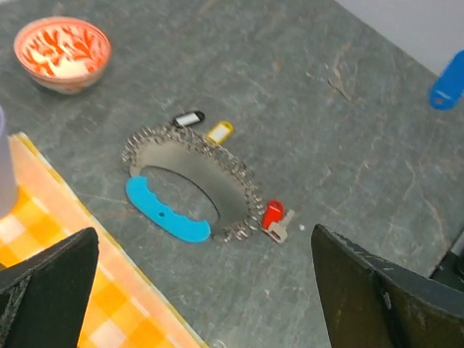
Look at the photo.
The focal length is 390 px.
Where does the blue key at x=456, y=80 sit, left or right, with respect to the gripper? Right.
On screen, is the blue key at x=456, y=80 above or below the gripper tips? Above.
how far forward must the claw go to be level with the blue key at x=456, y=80 Roughly 0.164 meters.
